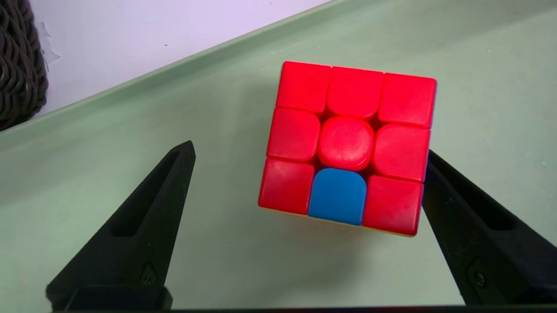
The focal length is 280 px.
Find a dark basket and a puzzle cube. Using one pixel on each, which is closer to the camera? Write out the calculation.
Dark basket: at (24, 83), depth ~ 17.1 cm
Puzzle cube: at (349, 144), depth ~ 10.0 cm
Compare the depths: 10.0 < 17.1
Closer to the camera: puzzle cube
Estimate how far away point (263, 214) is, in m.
0.157
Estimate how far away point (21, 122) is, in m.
0.182
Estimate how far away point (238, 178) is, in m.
0.161
